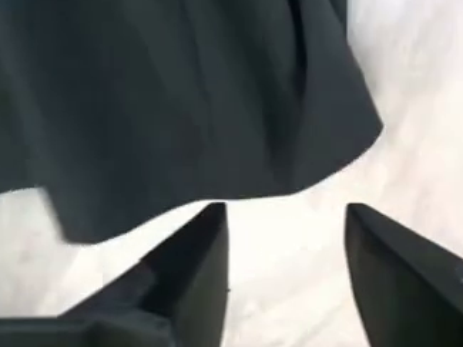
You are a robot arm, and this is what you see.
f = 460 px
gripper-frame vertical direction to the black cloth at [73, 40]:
up
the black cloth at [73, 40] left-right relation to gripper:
left
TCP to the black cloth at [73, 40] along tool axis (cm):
7.9
